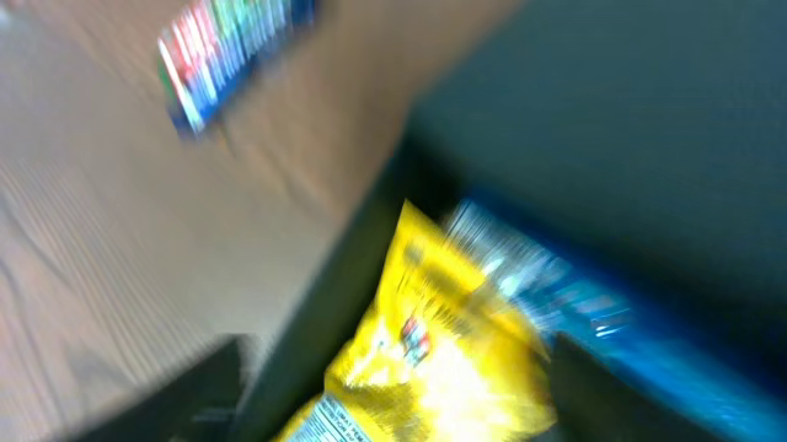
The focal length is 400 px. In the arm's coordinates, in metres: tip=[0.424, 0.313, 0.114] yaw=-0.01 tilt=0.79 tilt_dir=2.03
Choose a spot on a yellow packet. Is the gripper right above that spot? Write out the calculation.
Yellow packet: at (435, 378)
Spot straight below the gripper: (468, 348)
Error right in the image ≈ -0.014 m
Error up in the image ≈ -0.012 m
Image right, in the arm's axes = (cos(yaw), sin(yaw)) = (cos(-0.01), sin(-0.01)) = (1.000, -0.010)
Image up, in the arm's axes = (-sin(yaw), cos(yaw)) = (0.010, 1.000)
Move = error right × image right + error up × image up = -0.014 × (1.000, -0.010) + (-0.012) × (0.010, 1.000) = (-0.014, -0.012) m
Goal = tip + move = (0.424, 0.313) + (-0.014, -0.012) = (0.410, 0.301) m
Length of the move = √((-0.014)² + (-0.012)²) = 0.018 m
Lined up (within 0.02 m)? 0.018 < 0.02, so yes
